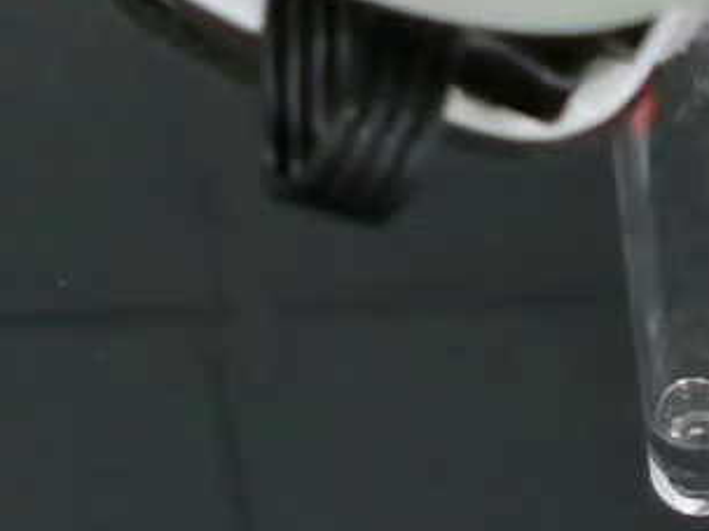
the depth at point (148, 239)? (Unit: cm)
60.7 cm.
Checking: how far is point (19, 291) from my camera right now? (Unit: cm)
57.6 cm.
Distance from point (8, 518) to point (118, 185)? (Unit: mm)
183 mm.
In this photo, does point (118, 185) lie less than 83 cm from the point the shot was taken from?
Yes.
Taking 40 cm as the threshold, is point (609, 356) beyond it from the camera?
Yes.
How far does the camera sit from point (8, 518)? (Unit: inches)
19.4 in.
